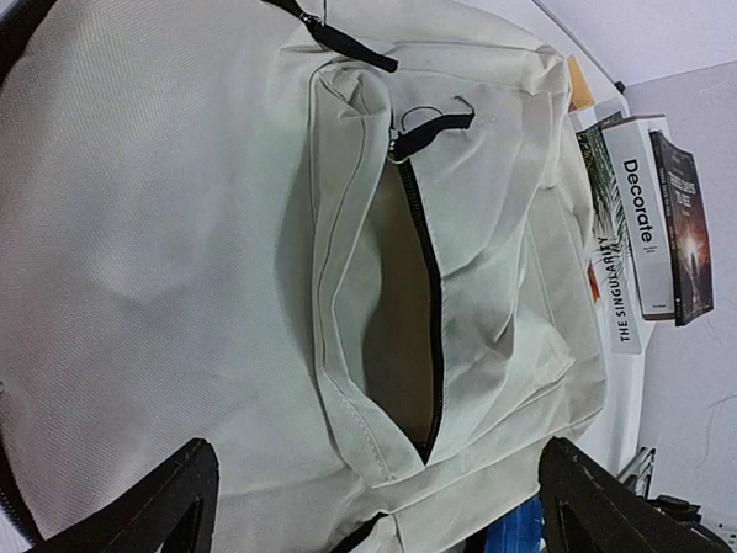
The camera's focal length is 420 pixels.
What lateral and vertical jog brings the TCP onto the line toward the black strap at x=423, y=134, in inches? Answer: 0.7 inches right and 2.1 inches up
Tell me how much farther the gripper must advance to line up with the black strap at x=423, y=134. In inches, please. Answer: about 5.5 inches
